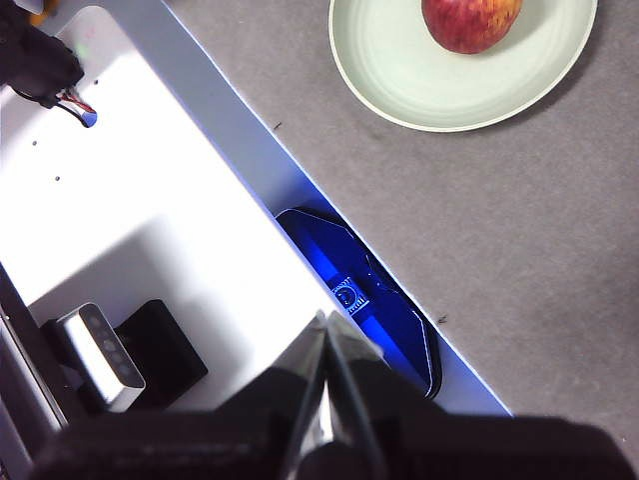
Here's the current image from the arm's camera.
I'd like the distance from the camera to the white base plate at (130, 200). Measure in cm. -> The camera is 42.6 cm from the white base plate at (130, 200).
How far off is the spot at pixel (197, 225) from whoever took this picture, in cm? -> Roughly 40.7 cm from the viewpoint.
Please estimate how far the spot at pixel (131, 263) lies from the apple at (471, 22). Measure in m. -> Somewhere around 0.347 m.
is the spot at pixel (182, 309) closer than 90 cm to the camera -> Yep
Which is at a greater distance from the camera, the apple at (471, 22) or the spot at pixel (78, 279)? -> I think the spot at pixel (78, 279).
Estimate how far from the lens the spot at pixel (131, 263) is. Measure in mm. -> 419 mm, roughly.
